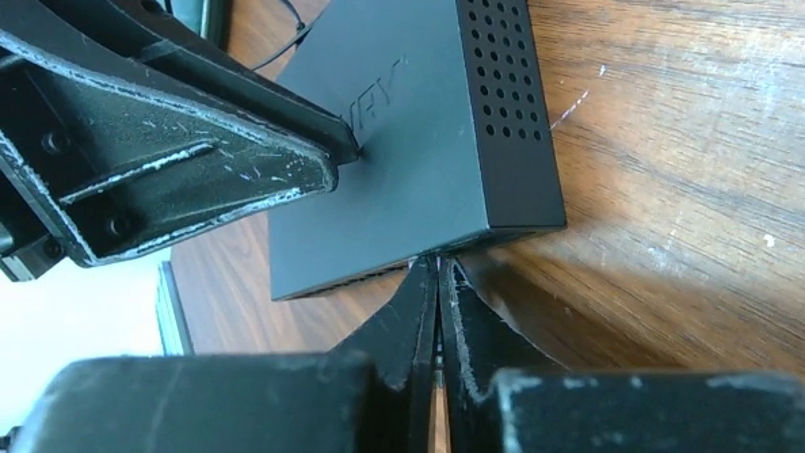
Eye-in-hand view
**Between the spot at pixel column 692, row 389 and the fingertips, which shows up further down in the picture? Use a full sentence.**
In the picture, the spot at pixel column 692, row 389 appears further down.

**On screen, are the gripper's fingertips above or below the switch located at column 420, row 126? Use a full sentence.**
The gripper's fingertips appear below the switch located at column 420, row 126 in the photo.

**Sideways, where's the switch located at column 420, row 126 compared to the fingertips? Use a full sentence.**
The off-center distance of the switch located at column 420, row 126 from the gripper centerline is 0.5 cm left.

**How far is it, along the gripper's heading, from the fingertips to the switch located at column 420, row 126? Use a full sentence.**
The fingertips would draw even with the switch located at column 420, row 126 after a forward move of 2.1 cm.

